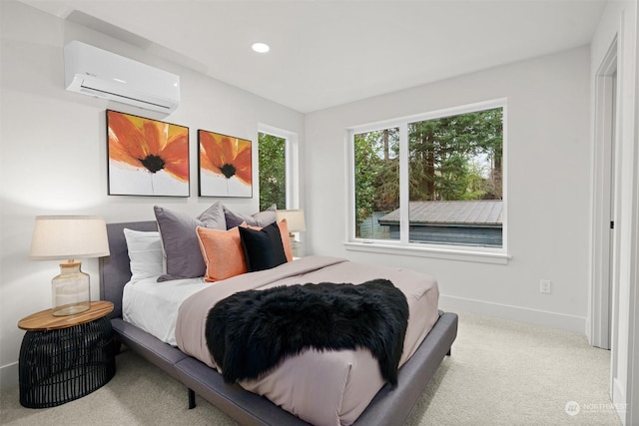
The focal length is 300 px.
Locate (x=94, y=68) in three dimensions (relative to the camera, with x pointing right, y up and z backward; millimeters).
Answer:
(-1636, 1052, -2176)

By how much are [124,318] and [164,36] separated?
227 cm

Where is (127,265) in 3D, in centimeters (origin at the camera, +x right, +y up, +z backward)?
(-156, -43, -243)

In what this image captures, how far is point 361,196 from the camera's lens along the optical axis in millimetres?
4246

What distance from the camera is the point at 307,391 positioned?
46.4 inches

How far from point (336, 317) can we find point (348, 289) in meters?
0.37

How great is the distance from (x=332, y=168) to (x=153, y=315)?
9.65 feet

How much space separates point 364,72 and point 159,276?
2731 mm

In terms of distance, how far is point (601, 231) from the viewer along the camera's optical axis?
2430mm

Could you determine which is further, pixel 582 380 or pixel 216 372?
pixel 582 380

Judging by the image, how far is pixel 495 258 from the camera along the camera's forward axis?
3.09 m

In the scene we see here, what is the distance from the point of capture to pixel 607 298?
2.41 m

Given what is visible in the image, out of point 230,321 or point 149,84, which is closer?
point 230,321

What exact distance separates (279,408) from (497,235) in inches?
115

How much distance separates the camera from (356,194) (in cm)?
429

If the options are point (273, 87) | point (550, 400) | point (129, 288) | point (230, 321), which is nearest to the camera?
point (230, 321)

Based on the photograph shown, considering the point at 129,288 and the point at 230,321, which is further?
the point at 129,288

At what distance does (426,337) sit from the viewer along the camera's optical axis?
192 centimetres

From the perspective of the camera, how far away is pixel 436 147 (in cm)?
360

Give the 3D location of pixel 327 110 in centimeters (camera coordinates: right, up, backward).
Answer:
(12, 147, -429)

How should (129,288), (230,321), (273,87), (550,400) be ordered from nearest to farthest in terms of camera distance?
(230,321)
(550,400)
(129,288)
(273,87)

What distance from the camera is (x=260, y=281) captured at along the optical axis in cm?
194

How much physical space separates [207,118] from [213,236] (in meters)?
1.56
